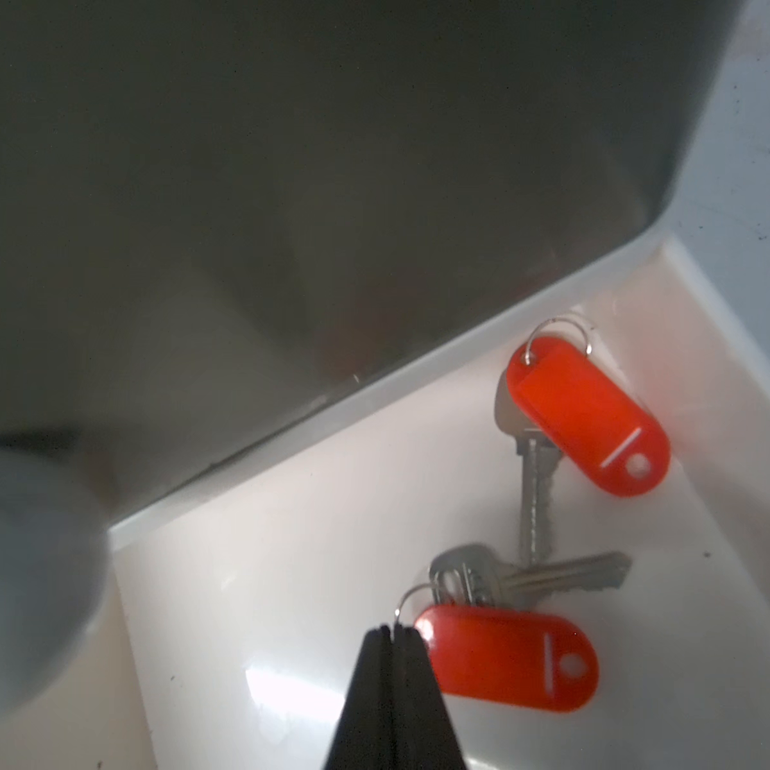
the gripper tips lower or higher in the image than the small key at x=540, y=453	Lower.
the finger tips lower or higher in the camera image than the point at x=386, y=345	Lower.
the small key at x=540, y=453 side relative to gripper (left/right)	Right.
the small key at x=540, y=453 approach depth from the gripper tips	5.3 cm.
